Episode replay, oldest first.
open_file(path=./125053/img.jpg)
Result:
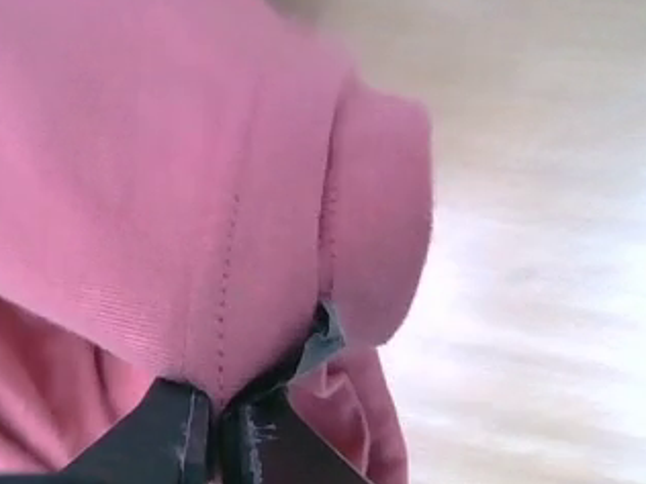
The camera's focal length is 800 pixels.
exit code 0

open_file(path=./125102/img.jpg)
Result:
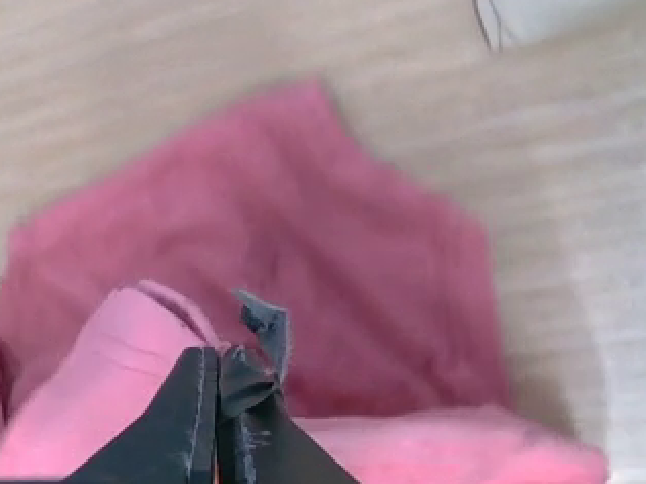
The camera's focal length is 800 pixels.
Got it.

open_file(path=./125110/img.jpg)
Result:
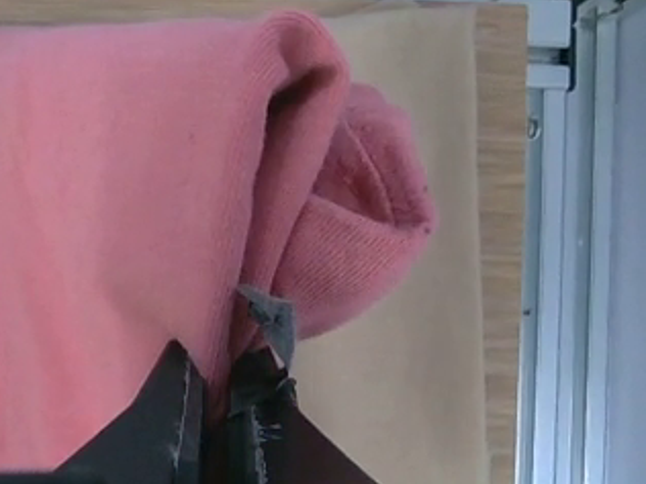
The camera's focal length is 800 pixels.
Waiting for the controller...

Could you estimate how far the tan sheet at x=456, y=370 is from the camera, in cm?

approx. 30.6 cm

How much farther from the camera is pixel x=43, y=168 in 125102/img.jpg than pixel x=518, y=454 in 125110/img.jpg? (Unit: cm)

17.3 cm

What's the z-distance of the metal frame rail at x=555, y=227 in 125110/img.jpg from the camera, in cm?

approx. 36.5 cm

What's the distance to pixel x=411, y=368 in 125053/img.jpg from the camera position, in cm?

approx. 38.1 cm

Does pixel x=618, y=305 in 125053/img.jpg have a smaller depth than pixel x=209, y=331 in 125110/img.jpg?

nope

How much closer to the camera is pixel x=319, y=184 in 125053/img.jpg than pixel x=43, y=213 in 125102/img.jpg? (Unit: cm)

38.8 cm

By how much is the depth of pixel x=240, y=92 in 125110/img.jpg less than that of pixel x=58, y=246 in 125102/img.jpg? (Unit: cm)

40.9 cm

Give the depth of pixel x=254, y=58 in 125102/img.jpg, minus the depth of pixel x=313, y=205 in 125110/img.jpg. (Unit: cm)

36.0 cm

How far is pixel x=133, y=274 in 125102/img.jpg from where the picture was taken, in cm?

approx. 50.9 cm

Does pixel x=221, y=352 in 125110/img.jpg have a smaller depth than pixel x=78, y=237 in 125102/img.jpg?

yep

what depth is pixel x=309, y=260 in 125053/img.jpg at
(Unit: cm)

approx. 13.0 cm

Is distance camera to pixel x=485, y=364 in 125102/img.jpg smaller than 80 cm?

yep

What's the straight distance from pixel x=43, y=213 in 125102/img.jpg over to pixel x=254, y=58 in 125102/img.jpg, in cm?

approx. 17.7 cm

